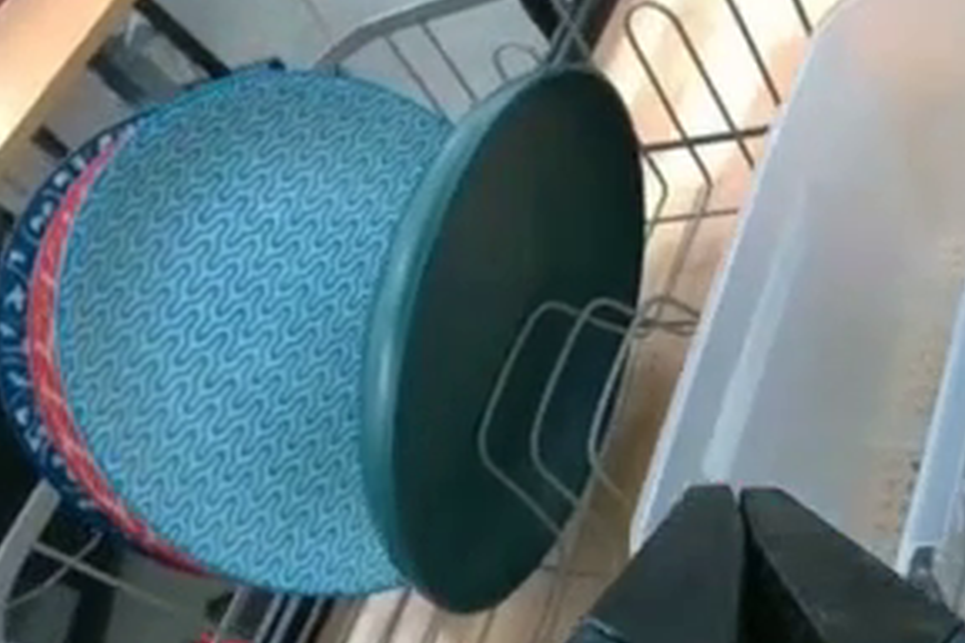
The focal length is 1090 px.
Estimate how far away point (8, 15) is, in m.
2.10
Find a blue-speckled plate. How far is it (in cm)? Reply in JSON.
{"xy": [246, 199], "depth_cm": 43.2}
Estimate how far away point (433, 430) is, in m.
0.34
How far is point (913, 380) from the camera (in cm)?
33.8
